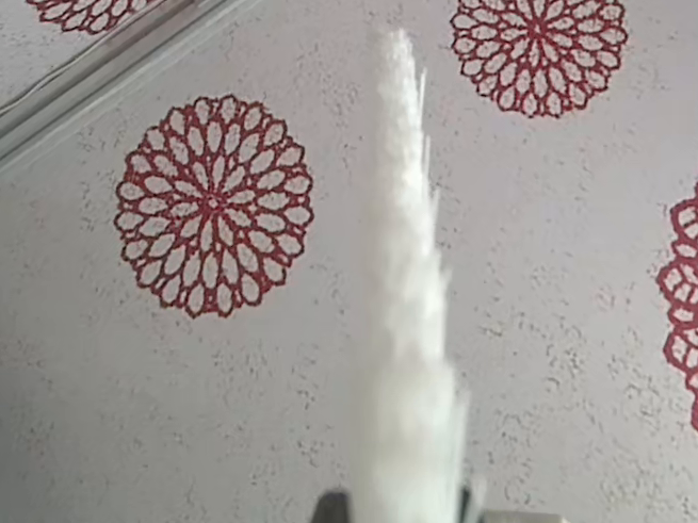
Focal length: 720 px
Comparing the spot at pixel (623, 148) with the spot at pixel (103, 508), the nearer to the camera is the spot at pixel (623, 148).
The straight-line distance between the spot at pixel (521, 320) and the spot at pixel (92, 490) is 43.2 cm.
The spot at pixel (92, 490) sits 74.9 cm from the camera.
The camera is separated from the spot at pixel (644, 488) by 62.8 cm.
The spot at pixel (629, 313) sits 63.3 cm from the camera.
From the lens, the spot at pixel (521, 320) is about 65.6 cm away.
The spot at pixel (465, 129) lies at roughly 67.0 cm from the camera.
